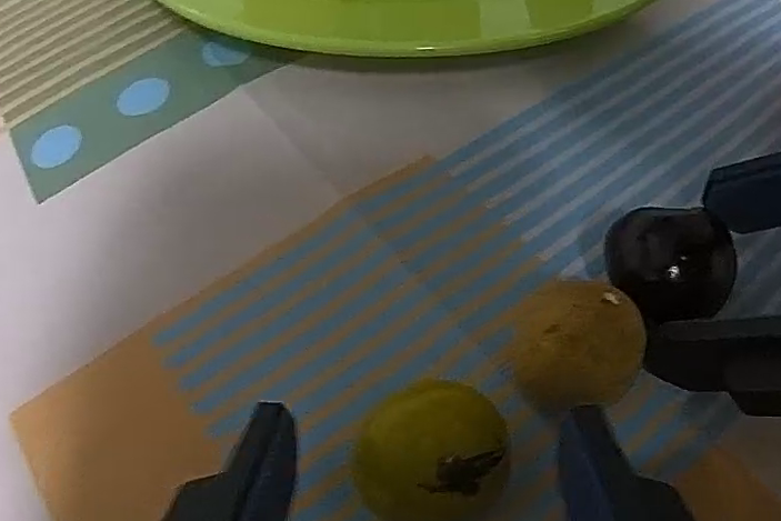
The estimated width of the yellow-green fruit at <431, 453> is 3 cm.
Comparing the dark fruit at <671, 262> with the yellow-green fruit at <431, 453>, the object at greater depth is the dark fruit.
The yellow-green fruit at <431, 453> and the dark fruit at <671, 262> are 6 cm apart.
